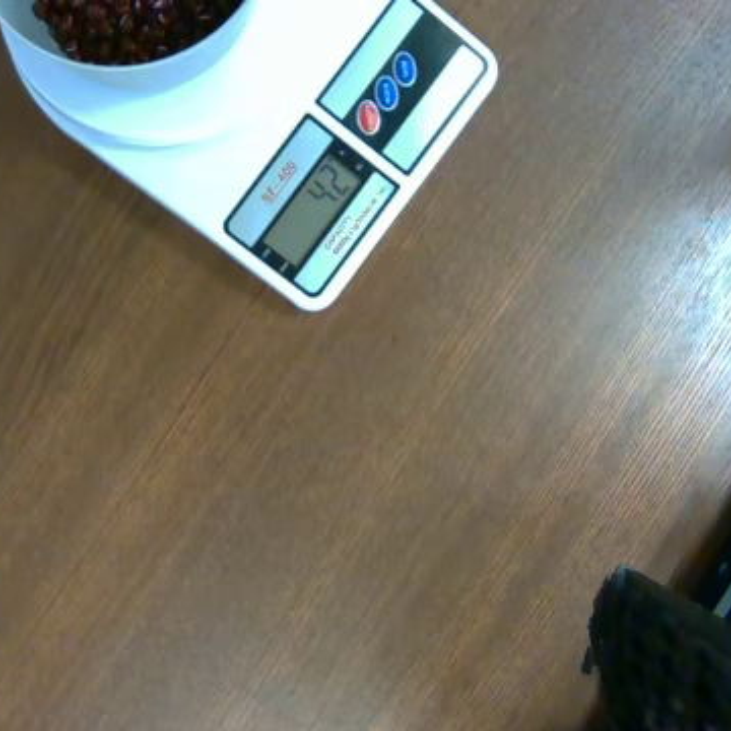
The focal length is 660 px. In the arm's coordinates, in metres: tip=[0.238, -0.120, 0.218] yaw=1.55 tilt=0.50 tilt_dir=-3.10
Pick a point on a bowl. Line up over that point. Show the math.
Bowl: pixel (161, 74)
Where the gripper would land: (309, 457)
Gap right in the image ≈ -0.057 m
Gap up in the image ≈ 0.155 m
Image right, in the arm's axes = (cos(yaw), sin(yaw)) = (cos(1.55), sin(1.55)) = (0.021, 1.000)
Image up, in the arm's axes = (-sin(yaw), cos(yaw)) = (-1.000, 0.021)
Move = gap right · image right + gap up · image up = -0.057 · (0.021, 1.000) + 0.155 · (-1.000, 0.021) = (-0.156, -0.054) m
Goal = tip + move = (0.238, -0.120) + (-0.156, -0.054) = (0.082, -0.174) m
Distance to move = √((-0.156)² + (-0.054)²) = 0.165 m
Lined up already (within 0.02 m)? 0.165 ≥ 0.02, so no
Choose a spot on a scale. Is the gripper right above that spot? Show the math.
Scale: pixel (287, 149)
Where the gripper would land: (309, 457)
Gap right in the image ≈ -0.011 m
Gap up in the image ≈ 0.145 m
Image right, in the arm's axes = (cos(yaw), sin(yaw)) = (cos(1.55), sin(1.55)) = (0.021, 1.000)
Image up, in the arm's axes = (-sin(yaw), cos(yaw)) = (-1.000, 0.021)
Move = gap right · image right + gap up · image up = -0.011 · (0.021, 1.000) + 0.145 · (-1.000, 0.021) = (-0.145, -0.008) m
Goal = tip + move = (0.238, -0.120) + (-0.145, -0.008) = (0.093, -0.128) m
Distance to move = √((-0.145)² + (-0.008)²) = 0.145 m
Lined up (within 0.02 m)? 0.145 ≥ 0.02, so no
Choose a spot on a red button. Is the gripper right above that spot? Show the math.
Red button: pixel (368, 112)
Where the gripper would land: (309, 457)
Gap right in the image ≈ 0.028 m
Gap up in the image ≈ 0.164 m
Image right, in the arm's axes = (cos(yaw), sin(yaw)) = (cos(1.55), sin(1.55)) = (0.021, 1.000)
Image up, in the arm's axes = (-sin(yaw), cos(yaw)) = (-1.000, 0.021)
Move = gap right · image right + gap up · image up = 0.028 · (0.021, 1.000) + 0.164 · (-1.000, 0.021) = (-0.163, 0.031) m
Goal = tip + move = (0.238, -0.120) + (-0.163, 0.031) = (0.075, -0.089) m
Distance to move = √((-0.163)² + 0.031²) = 0.166 m
Lined up (within 0.02 m)? 0.166 ≥ 0.02, so no
